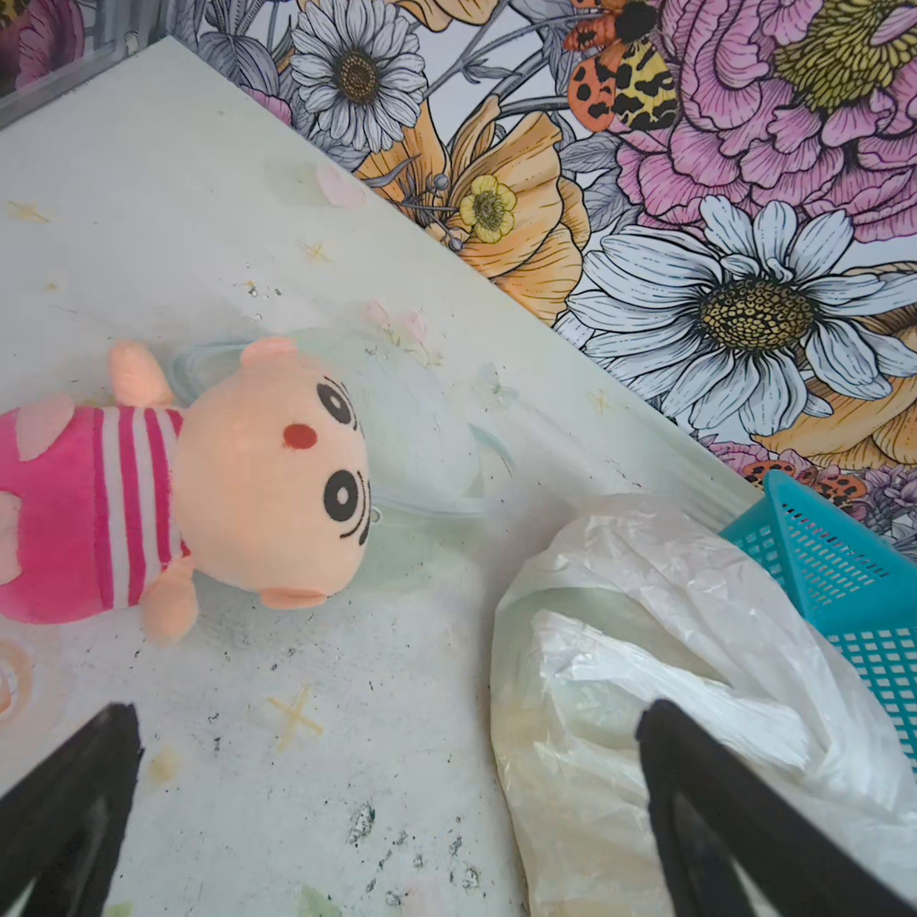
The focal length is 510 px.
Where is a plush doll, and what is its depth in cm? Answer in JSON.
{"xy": [107, 501], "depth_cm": 20.1}
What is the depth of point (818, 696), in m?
0.238
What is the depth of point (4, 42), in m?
0.365
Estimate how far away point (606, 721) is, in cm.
25.1
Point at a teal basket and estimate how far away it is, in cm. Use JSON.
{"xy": [861, 594], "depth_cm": 52.3}
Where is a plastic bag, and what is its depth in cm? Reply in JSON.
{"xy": [642, 613], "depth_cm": 26.4}
